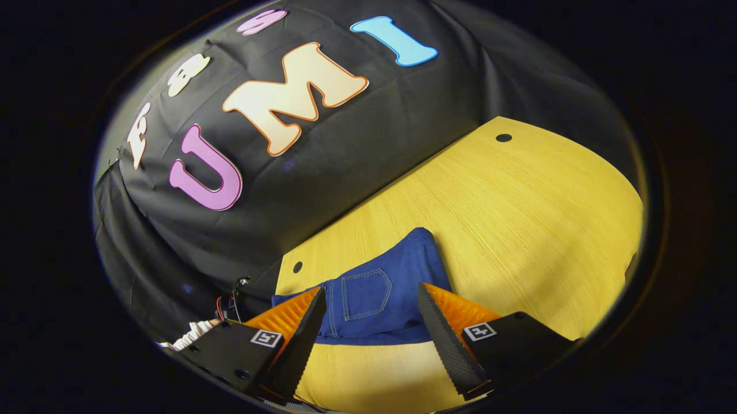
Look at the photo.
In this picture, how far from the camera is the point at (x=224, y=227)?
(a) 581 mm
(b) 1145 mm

a

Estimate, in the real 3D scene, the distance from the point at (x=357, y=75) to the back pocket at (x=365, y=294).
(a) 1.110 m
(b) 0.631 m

b

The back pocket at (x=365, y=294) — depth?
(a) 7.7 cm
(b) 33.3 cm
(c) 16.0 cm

b

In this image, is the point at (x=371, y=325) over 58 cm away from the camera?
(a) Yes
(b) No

b

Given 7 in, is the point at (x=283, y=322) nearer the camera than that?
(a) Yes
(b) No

a

